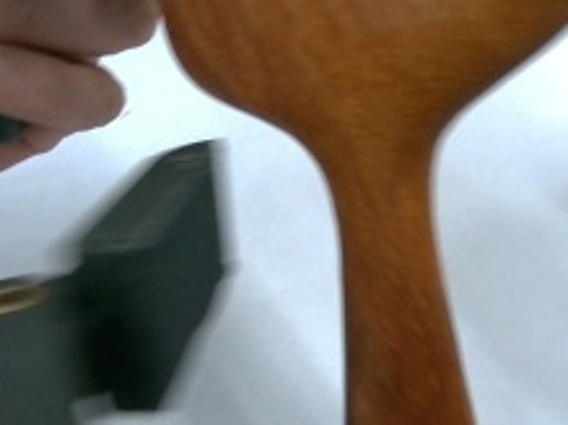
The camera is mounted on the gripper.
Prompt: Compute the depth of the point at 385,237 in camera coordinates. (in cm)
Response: approx. 9.3 cm

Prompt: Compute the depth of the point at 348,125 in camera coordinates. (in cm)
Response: approx. 9.5 cm

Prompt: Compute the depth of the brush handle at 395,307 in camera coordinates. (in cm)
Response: approx. 9.1 cm

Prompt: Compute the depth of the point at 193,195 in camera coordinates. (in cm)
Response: approx. 8.6 cm

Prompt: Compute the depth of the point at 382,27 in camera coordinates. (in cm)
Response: approx. 9.0 cm

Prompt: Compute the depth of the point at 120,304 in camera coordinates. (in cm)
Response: approx. 7.5 cm

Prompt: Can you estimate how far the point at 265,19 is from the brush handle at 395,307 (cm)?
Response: approx. 5.4 cm

